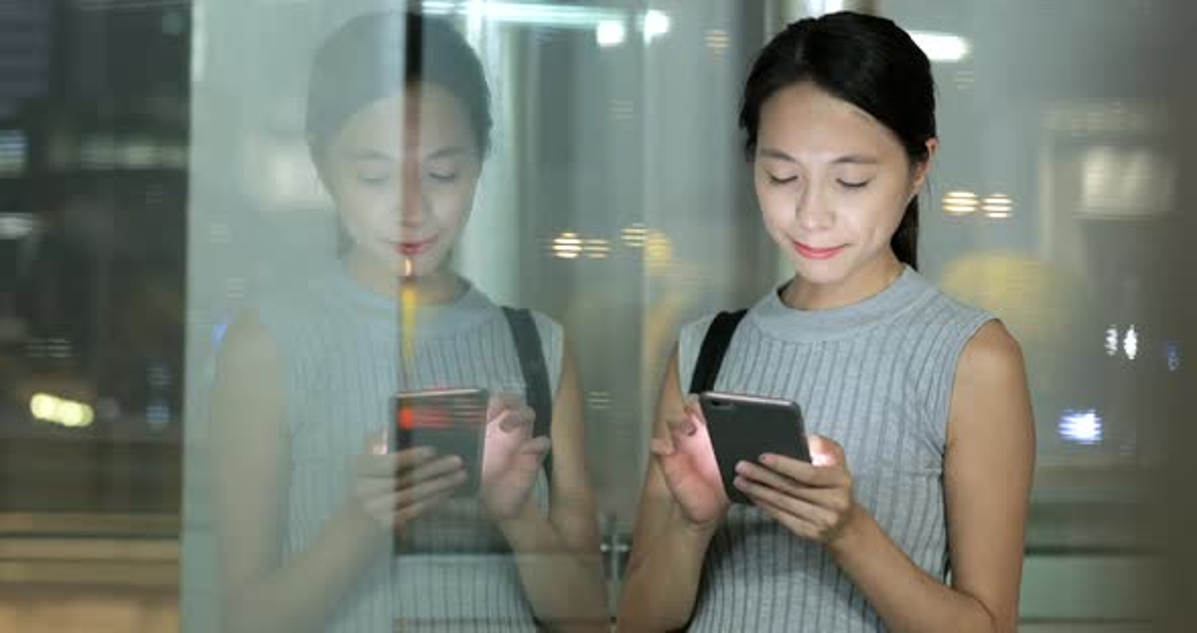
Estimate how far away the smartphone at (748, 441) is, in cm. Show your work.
Opposite edges: (711, 446), (809, 446)
Real size across the view ≈ 10.9 cm
Size in pixels = 809 - 711 = 98 px
Focal length ≈ 1870 px
Distance from the camera = focal length × real size / size in pixels = 1870 × 10.9 / 98 = 208.0 cm
